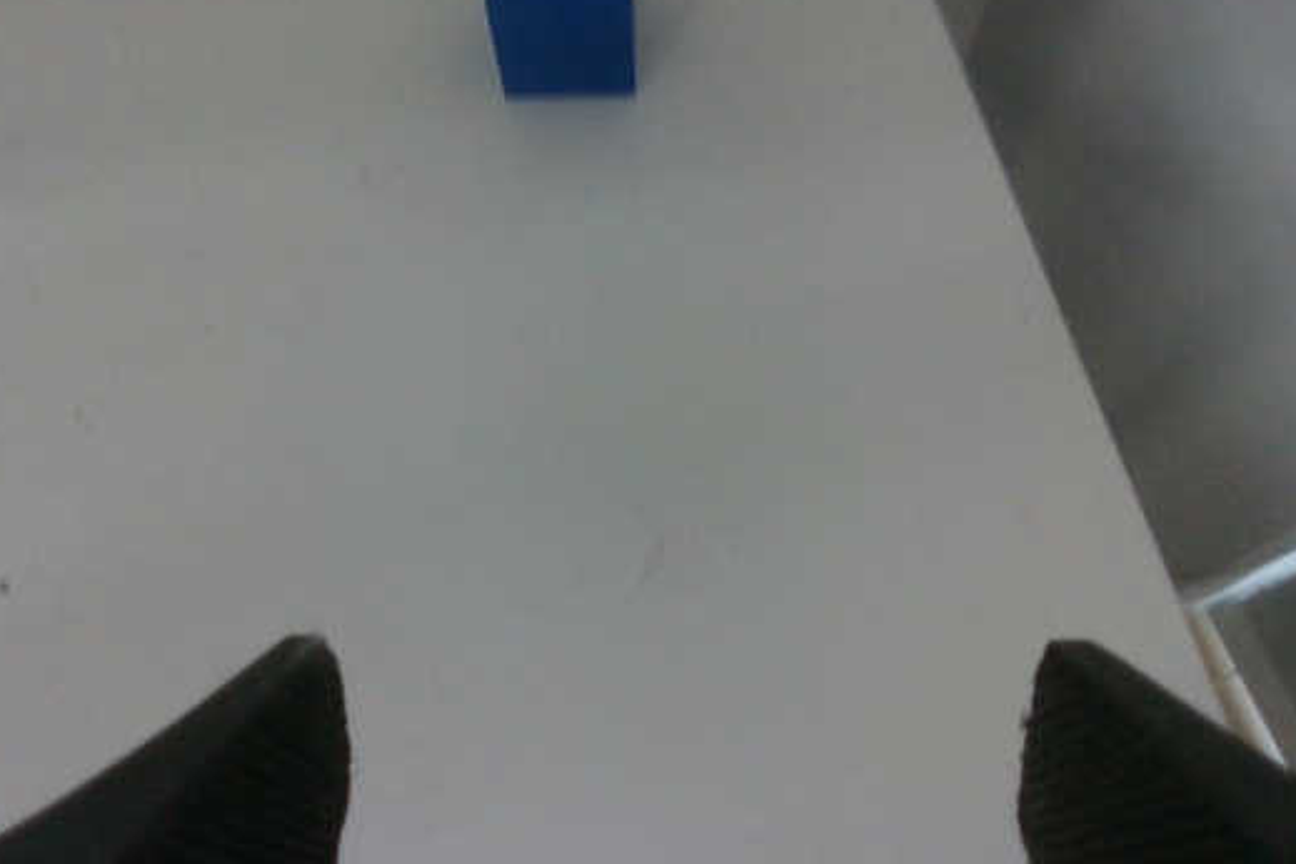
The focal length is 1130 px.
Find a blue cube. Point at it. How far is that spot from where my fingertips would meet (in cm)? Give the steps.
Where the fingertips would meet: at (677, 724), depth ≈ 11.9 cm
Blue cube: at (560, 11), depth ≈ 38.2 cm
Ahead = object depth - fingertip depth = 38.2 - 11.9 = 26.3 cm
Right of the fingertips ≈ -2.3 cm
Down from the fingertips ≈ -17.0 cm
Distance = √(ahead² + right² + down²) = √(26.3² + (-2.3)² + (-17.0)²) = 31.4 cm
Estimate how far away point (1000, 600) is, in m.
0.350
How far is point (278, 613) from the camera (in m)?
0.361
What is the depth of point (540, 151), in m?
0.423
